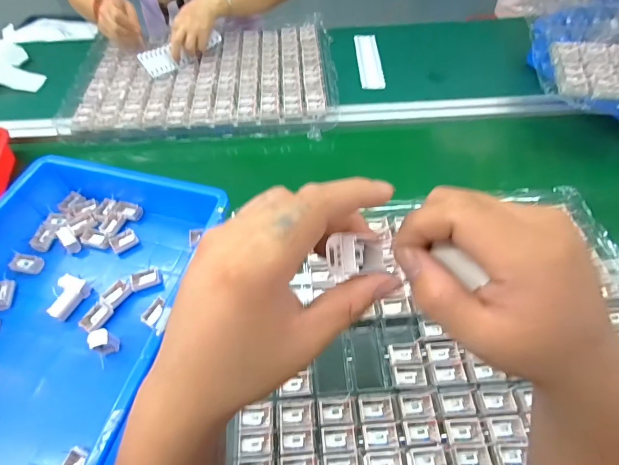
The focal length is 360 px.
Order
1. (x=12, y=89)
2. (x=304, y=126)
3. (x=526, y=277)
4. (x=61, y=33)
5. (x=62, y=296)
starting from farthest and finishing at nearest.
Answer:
(x=61, y=33) → (x=12, y=89) → (x=304, y=126) → (x=62, y=296) → (x=526, y=277)

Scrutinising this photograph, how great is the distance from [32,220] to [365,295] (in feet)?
1.691

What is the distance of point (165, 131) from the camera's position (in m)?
0.624

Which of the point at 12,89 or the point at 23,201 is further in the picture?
the point at 12,89

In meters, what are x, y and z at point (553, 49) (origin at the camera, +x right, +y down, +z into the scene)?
(0.400, -0.300, 0.596)

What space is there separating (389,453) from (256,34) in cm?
81.3

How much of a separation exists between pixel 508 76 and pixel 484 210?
25.80 inches

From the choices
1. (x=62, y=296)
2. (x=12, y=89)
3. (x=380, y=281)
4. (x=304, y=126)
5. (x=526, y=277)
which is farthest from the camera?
(x=12, y=89)

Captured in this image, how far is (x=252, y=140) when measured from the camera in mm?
631

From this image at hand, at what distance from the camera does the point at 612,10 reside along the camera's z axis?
665 millimetres

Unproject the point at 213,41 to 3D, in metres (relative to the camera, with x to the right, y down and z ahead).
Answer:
(-0.199, -0.395, 0.735)

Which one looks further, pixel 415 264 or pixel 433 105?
pixel 433 105

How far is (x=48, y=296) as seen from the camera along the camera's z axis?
1.456 feet

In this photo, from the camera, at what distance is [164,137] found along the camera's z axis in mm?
626

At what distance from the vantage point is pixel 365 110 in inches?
25.36

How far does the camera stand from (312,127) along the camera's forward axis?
638 mm

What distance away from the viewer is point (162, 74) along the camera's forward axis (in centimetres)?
69.0

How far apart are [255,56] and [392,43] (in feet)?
0.988

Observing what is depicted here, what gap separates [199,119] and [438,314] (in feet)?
1.902

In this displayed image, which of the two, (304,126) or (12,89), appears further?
(12,89)

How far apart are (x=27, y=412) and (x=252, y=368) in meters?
0.391

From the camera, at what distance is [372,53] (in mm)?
768

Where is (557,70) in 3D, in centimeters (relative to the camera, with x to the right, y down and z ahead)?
(38.7, -25.2, 56.6)
